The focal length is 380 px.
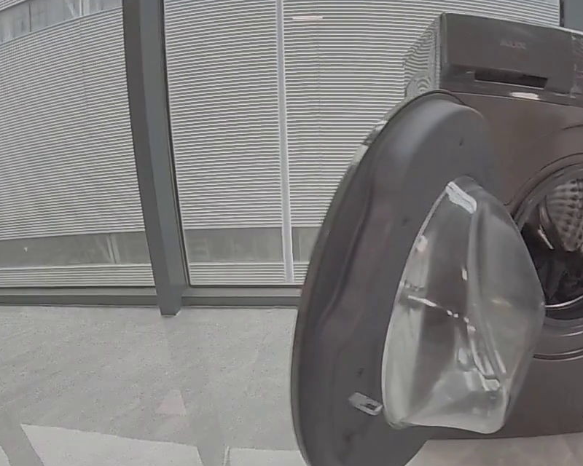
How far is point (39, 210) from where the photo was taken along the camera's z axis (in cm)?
149.6

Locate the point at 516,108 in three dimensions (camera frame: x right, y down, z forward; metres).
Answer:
(0.339, -0.202, 0.522)

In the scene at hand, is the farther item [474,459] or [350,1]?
[350,1]

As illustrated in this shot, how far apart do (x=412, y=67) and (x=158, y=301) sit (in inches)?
45.50

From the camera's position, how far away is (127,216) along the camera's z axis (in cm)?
146.1

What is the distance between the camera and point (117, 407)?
89.4 centimetres

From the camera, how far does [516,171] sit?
55.5 centimetres

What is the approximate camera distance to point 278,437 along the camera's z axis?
783 millimetres

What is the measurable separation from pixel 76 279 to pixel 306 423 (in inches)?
64.98

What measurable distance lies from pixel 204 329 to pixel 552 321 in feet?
3.485

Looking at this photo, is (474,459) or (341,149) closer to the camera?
(474,459)

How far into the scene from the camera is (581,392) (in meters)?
0.641

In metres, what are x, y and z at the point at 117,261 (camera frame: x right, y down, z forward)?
(-0.737, 0.107, 1.538)

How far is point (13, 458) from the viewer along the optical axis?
69.9 centimetres

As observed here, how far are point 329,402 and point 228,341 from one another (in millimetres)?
1003

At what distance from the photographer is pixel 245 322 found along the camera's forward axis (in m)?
1.324

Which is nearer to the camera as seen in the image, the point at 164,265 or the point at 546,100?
the point at 546,100

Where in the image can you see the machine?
(582, 217)
